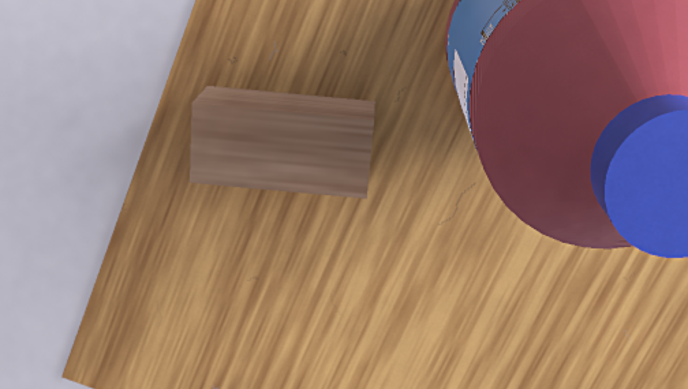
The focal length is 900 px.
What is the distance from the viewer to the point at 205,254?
370 mm

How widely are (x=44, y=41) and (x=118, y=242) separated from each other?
0.084 m

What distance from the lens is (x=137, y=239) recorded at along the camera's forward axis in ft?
1.212

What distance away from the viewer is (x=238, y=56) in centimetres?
34.3

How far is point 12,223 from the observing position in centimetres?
37.1

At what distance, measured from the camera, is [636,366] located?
378mm

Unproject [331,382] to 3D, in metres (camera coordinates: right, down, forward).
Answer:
(-0.006, 0.081, 0.387)

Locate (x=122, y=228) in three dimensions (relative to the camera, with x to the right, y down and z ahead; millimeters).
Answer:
(-89, 14, 368)

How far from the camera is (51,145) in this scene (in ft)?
1.181

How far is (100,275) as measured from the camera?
37.5 centimetres

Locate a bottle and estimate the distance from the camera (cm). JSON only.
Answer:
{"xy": [606, 101], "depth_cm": 18.8}

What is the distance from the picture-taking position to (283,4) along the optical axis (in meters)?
0.336

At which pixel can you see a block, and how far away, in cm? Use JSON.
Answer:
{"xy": [281, 141], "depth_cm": 32.3}
